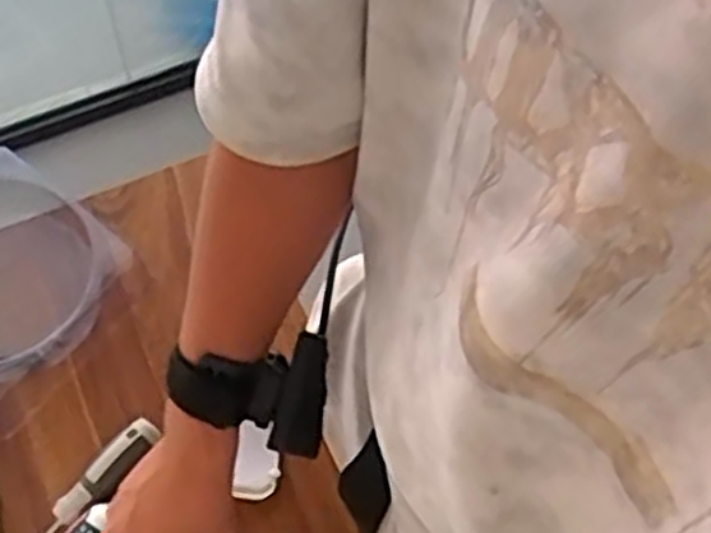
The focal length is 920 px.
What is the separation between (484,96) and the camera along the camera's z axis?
0.29 meters

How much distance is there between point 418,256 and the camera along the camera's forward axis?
0.40 meters

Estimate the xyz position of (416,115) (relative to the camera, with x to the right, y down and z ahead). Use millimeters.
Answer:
(24, -61, 379)

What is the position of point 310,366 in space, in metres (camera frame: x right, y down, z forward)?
(-0.025, 0.056, 0.514)

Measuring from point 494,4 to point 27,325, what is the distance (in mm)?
509

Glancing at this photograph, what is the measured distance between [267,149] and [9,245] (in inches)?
15.05

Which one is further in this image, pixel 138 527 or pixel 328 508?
pixel 328 508

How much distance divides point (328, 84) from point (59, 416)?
388 millimetres

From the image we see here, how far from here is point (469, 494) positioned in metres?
0.36

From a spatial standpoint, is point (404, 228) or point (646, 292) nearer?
point (646, 292)

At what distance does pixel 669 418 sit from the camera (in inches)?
11.27

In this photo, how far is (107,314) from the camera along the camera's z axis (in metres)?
0.69

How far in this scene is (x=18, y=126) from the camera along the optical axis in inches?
62.49

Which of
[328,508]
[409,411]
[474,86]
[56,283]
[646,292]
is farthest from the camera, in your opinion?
[56,283]

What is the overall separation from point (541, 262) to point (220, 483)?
0.928 feet

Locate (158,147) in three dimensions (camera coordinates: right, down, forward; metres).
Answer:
(-0.355, -0.215, 1.644)

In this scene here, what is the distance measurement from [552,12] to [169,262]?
0.50 metres

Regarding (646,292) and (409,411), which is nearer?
(646,292)

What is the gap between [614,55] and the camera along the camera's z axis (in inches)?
9.66

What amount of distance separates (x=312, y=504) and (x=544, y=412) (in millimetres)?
338

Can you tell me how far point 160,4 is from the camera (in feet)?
4.83

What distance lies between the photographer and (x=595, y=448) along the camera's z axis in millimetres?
320

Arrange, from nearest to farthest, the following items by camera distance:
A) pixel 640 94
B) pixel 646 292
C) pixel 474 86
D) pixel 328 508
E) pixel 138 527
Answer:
pixel 640 94 < pixel 646 292 < pixel 474 86 < pixel 138 527 < pixel 328 508
